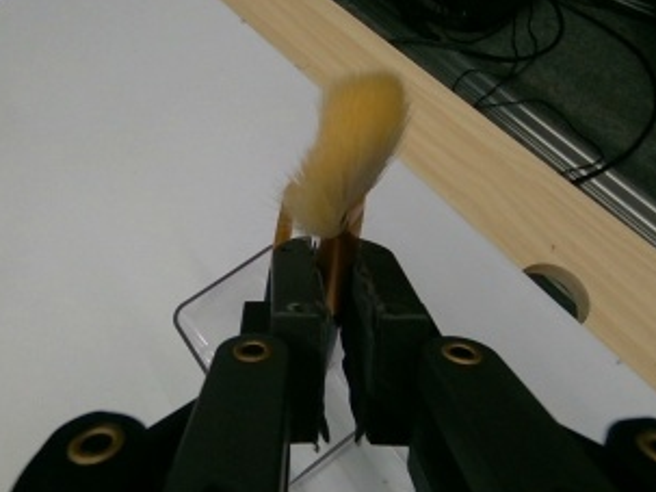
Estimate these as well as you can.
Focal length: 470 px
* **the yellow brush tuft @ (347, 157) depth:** 84 mm
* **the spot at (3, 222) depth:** 338 mm
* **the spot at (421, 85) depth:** 427 mm
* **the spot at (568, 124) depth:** 1227 mm
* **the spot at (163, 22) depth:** 434 mm
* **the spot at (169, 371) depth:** 289 mm
